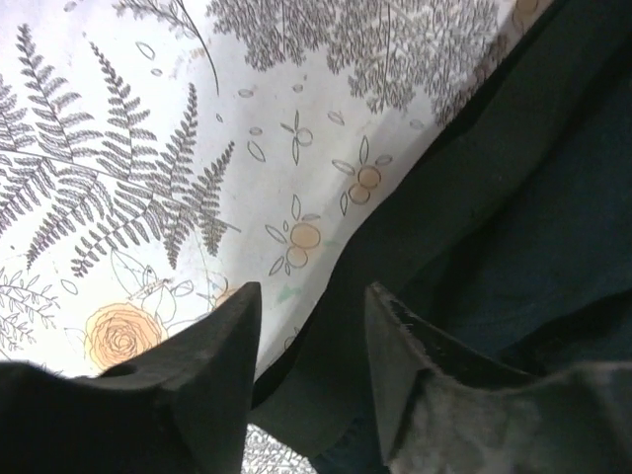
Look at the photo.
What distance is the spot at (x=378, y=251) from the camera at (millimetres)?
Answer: 156
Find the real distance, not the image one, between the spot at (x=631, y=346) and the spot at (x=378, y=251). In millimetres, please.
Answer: 106
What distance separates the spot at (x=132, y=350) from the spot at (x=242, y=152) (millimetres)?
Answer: 105
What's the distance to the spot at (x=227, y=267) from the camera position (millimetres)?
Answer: 189
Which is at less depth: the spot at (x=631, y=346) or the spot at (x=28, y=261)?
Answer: spot at (x=631, y=346)
